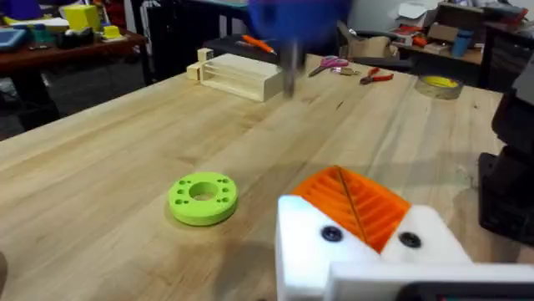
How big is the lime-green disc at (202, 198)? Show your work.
True size ~ 8.4 cm
Edge pixels: (168, 198), (236, 198)
Apparent size = 236 - 168 = 68 px
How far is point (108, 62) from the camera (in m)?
3.445
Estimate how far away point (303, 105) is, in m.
0.675
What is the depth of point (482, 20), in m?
2.027
